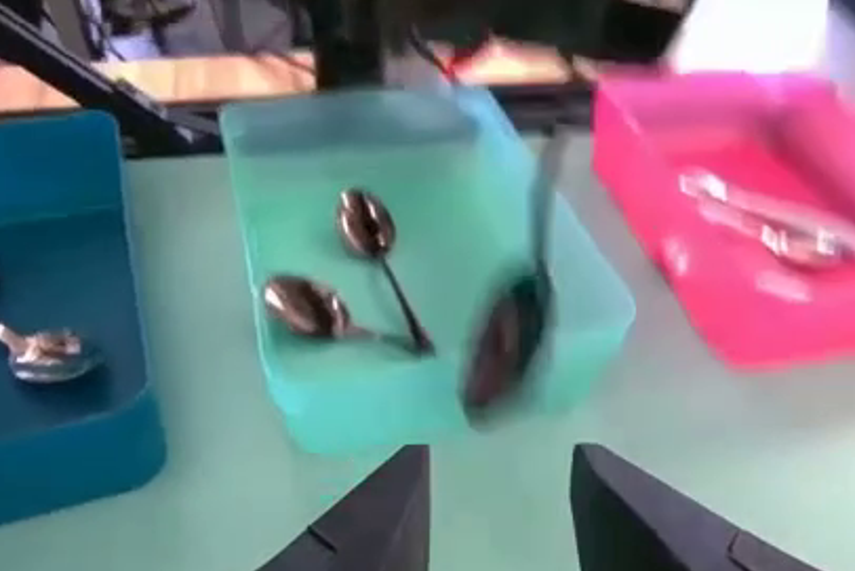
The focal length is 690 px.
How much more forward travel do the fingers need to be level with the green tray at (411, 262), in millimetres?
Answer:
355 millimetres more.
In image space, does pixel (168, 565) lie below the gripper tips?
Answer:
Yes.
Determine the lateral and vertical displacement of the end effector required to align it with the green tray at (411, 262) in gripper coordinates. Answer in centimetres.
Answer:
You'd move 4 centimetres left and 4 centimetres down.
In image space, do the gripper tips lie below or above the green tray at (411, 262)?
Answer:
In the photo, the gripper tips are below the green tray at (411, 262).
